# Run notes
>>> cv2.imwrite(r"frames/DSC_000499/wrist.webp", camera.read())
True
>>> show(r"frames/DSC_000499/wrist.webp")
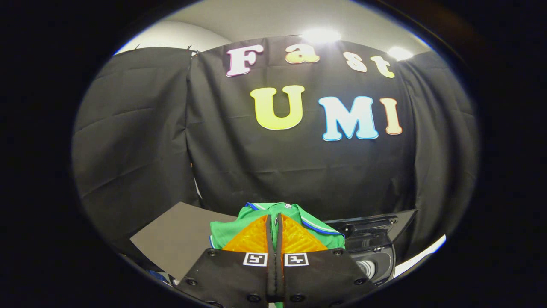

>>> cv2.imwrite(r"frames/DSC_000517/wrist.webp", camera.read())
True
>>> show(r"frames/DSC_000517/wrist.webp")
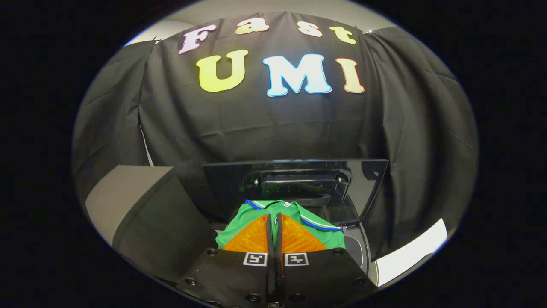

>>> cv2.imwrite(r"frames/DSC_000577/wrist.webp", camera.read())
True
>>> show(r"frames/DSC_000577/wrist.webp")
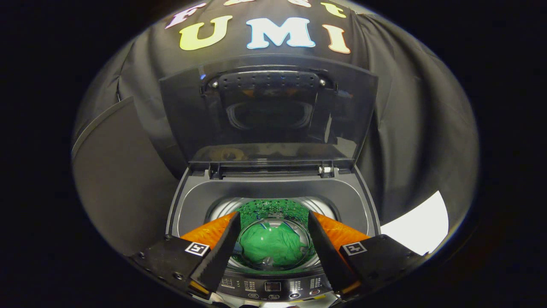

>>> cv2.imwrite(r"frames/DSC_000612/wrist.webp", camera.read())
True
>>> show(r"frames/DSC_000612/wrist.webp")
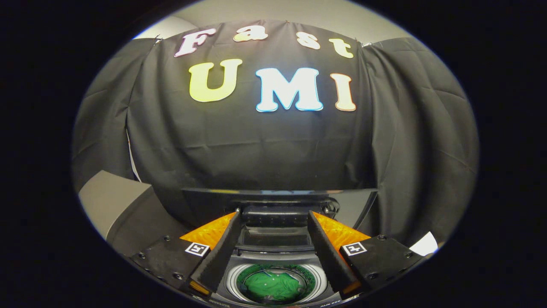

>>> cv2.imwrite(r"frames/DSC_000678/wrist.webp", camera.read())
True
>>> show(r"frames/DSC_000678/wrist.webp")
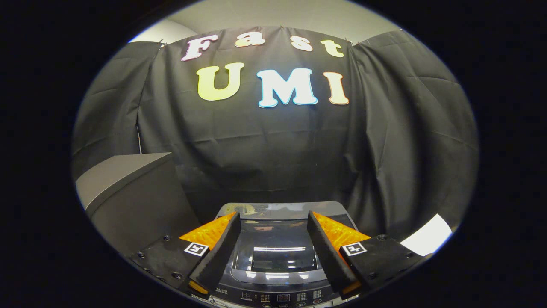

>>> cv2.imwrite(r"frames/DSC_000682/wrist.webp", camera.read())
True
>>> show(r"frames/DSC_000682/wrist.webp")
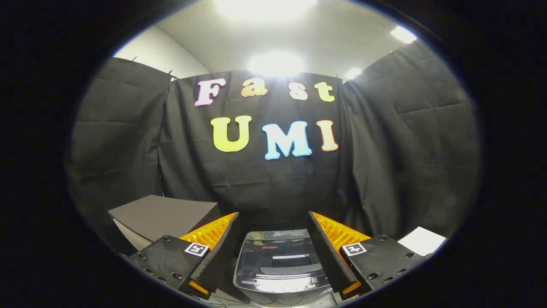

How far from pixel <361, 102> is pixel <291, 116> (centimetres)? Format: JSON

{"value_cm": 71.2}

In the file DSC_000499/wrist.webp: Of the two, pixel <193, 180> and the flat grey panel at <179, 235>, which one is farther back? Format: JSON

{"value": "pixel <193, 180>"}

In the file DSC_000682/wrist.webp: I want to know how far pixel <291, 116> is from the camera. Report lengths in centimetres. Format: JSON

{"value_cm": 110.6}

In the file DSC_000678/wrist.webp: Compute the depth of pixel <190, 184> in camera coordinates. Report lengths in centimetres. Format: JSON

{"value_cm": 85.0}

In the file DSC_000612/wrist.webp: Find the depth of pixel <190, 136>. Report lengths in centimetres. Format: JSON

{"value_cm": 68.4}

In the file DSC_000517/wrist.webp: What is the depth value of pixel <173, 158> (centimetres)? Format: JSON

{"value_cm": 76.0}

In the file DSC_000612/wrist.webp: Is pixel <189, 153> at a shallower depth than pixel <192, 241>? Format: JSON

{"value": false}

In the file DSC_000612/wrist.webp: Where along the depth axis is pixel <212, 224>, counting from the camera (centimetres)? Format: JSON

{"value_cm": 11.1}

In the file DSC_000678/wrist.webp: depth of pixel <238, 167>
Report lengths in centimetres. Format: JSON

{"value_cm": 86.2}

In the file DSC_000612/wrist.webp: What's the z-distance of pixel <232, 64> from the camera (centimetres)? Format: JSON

{"value_cm": 60.9}

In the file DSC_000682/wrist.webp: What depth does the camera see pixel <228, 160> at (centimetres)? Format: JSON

{"value_cm": 102.7}

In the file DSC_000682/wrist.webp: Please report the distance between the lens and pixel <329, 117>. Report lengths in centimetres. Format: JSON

{"value_cm": 116.6}

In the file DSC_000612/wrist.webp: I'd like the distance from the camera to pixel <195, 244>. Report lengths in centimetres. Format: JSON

{"value_cm": 6.7}

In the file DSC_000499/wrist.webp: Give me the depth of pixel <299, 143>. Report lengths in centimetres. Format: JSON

{"value_cm": 83.2}

